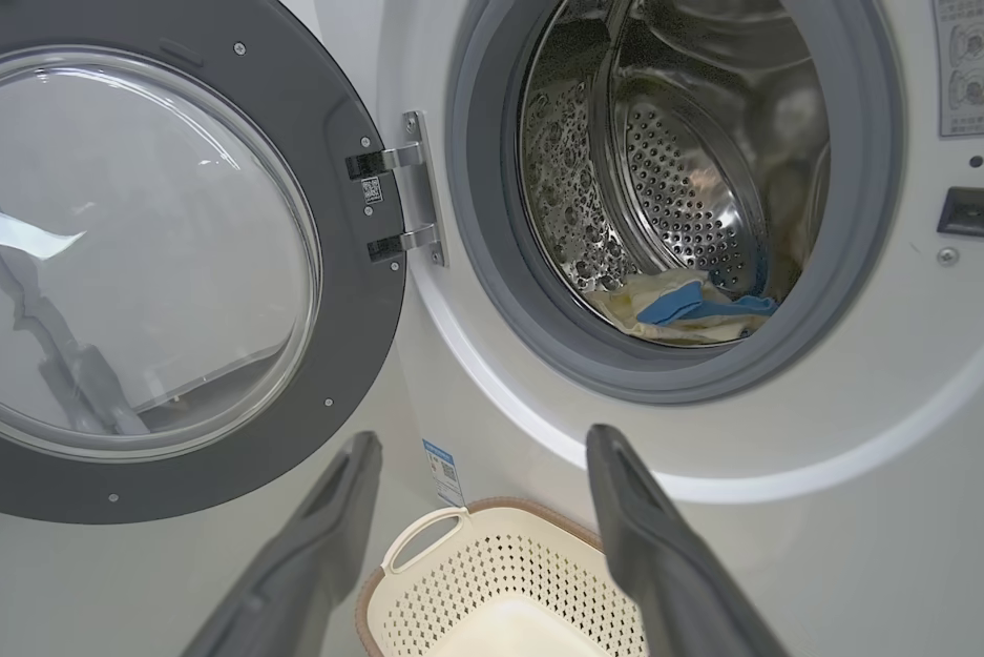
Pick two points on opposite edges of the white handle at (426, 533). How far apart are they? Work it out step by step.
Real size ~ 10.3 cm
Endpoints: (381, 566), (462, 507)
Size in pixels = sqrt((462 - 381)**2 + (566 - 507)**2) = 100 px
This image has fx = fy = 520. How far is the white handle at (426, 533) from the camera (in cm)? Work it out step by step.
Distance from the camera = focal length * real size / size in pixels = 520 * 10.3 / 100 = 53.6 cm
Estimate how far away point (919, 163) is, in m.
0.232
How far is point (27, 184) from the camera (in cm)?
32.9
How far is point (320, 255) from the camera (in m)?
0.442
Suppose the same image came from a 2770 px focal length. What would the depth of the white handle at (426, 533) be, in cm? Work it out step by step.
Distance from the camera = focal length * real size / size in pixels = 2770 * 10.3 / 100 = 285.3 cm
